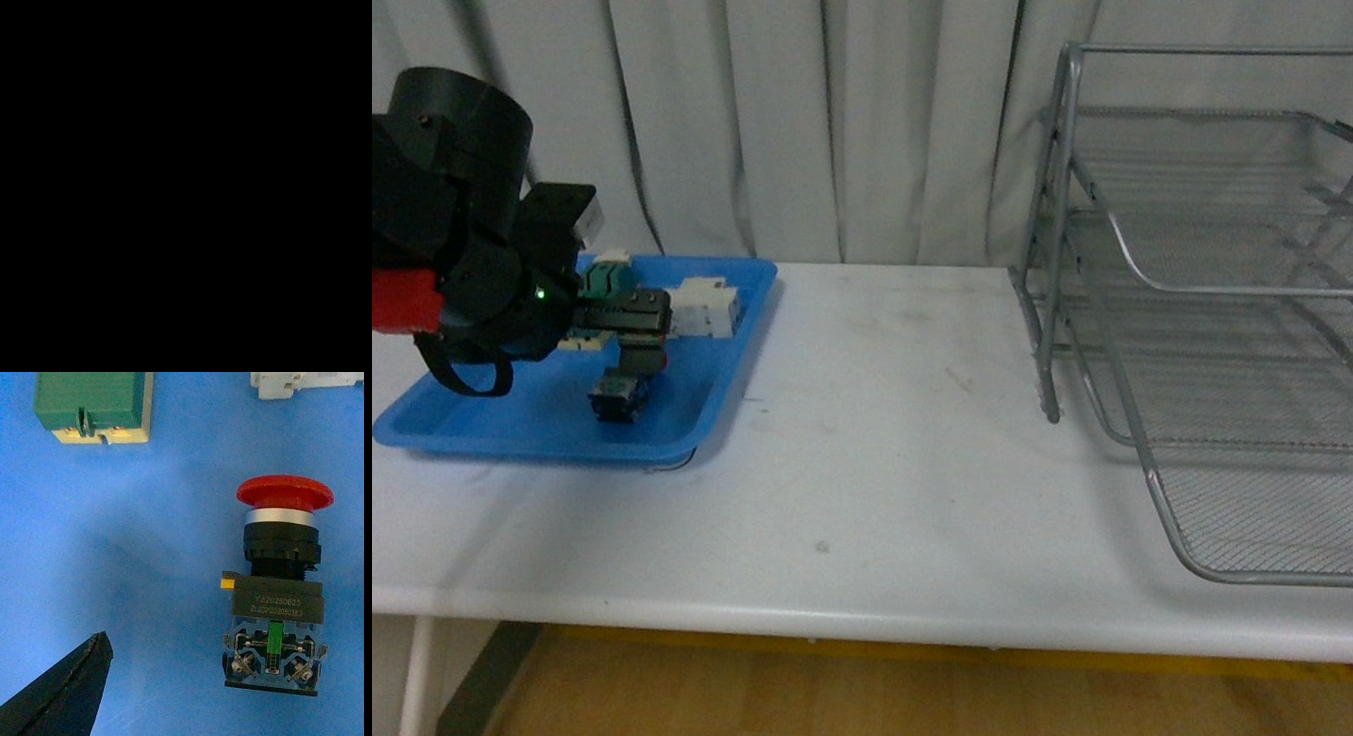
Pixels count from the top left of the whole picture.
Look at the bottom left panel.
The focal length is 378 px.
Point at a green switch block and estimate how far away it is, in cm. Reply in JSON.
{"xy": [95, 383], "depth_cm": 15.6}
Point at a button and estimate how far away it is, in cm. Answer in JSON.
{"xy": [279, 581], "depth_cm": 13.1}
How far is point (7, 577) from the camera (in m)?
0.171
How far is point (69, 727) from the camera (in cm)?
8.0
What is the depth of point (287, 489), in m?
0.132
